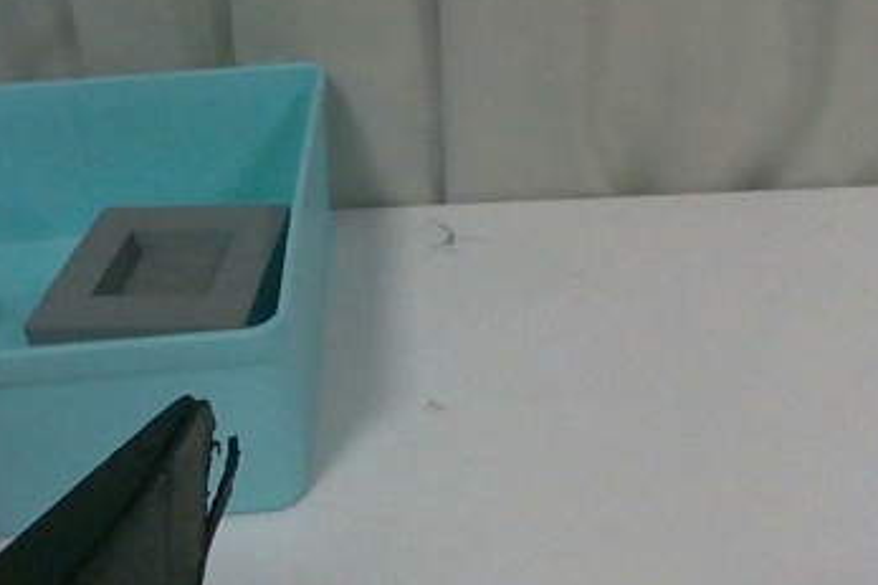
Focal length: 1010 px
To line up with the square-recess cube at [158, 269], the gripper must shift left.
Ignoring sideways offset, the square-recess cube at [158, 269] is ahead of the fingertips along the gripper's axis by 29.0 centimeters.
